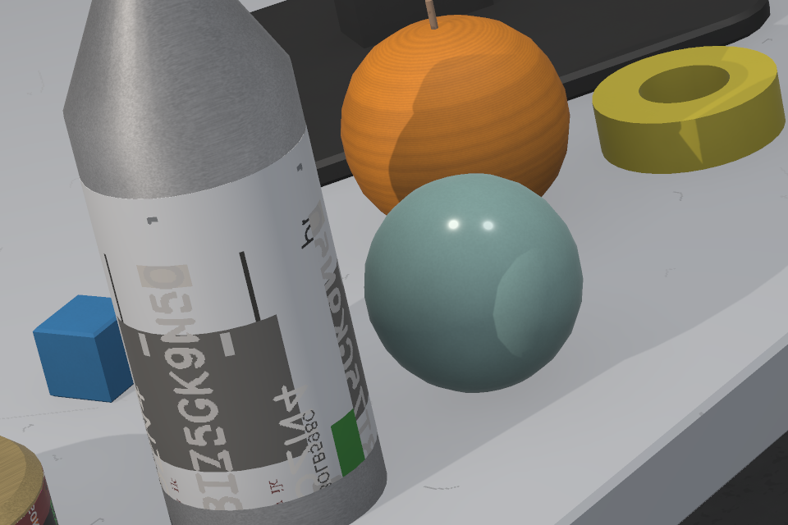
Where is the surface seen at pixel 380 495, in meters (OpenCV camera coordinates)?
(-0.004, 0.068, 1.007)

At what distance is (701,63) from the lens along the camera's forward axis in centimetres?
120.7

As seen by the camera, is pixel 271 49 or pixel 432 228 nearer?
pixel 271 49

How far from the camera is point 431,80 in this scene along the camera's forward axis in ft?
3.687

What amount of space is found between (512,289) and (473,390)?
40 millimetres

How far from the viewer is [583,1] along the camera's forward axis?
131.1cm

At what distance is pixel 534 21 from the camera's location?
1.302m

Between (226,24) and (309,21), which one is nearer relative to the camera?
(226,24)

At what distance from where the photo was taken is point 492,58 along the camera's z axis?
1129mm

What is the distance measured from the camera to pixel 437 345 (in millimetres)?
1022

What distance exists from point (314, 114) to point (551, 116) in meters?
0.150

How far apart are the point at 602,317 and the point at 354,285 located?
0.326ft

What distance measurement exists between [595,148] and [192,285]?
286 mm

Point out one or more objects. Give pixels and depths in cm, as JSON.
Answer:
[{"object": "ball", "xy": [473, 283], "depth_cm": 101.4}, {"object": "block", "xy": [84, 351], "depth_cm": 109.5}]

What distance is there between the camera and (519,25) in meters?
1.302

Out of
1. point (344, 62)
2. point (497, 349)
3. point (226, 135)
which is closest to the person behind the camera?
point (226, 135)

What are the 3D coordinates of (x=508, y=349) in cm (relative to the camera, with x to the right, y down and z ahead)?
(3.4, 2.6, 102.3)

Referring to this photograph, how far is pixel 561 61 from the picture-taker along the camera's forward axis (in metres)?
1.260
